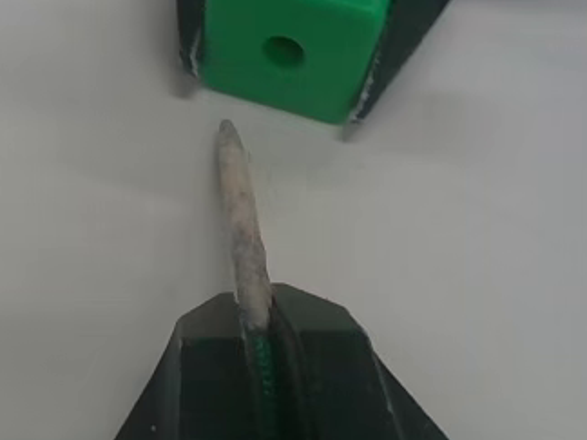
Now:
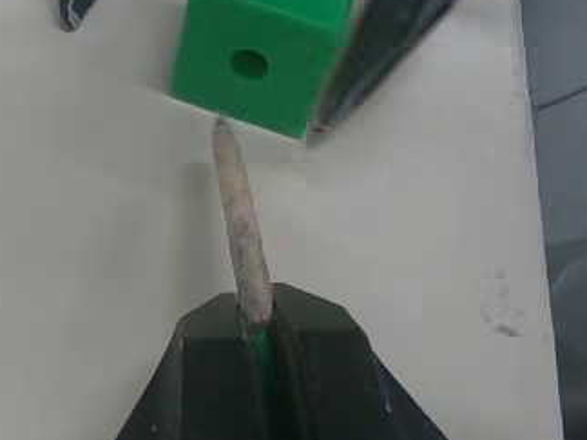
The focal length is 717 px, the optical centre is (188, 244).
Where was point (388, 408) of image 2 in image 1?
on the gripper
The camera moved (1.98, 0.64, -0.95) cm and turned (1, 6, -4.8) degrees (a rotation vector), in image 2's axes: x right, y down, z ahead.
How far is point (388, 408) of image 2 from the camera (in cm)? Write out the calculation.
Match in image 1: it moves with the camera, so can't triangulate
Depth ~ 6.7 cm
